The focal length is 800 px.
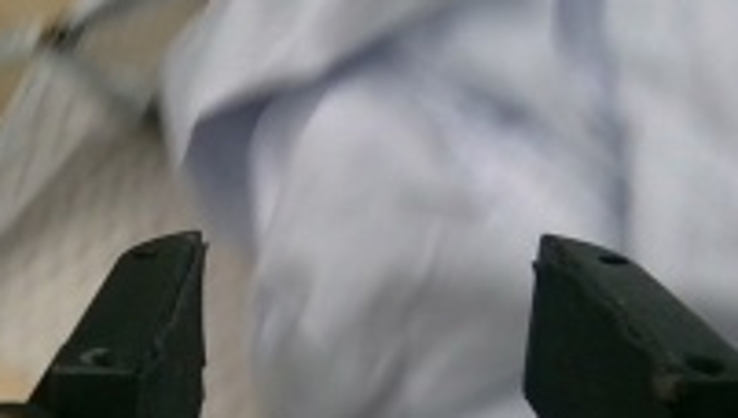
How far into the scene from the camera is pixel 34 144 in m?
0.203

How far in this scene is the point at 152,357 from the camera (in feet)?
0.231

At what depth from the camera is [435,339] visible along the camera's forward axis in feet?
0.536

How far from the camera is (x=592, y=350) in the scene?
0.083m

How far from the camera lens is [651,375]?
7.2 cm

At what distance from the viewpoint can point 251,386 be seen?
0.170m

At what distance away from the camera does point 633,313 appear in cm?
8.1

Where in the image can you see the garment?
(537, 126)

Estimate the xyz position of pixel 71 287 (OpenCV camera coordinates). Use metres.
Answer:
(-0.070, 0.018, 0.180)

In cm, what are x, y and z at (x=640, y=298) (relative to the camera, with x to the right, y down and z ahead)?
(2.8, 0.9, 8.5)

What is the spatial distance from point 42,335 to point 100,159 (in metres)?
0.051

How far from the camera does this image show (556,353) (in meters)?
0.092

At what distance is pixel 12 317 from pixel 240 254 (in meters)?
0.054
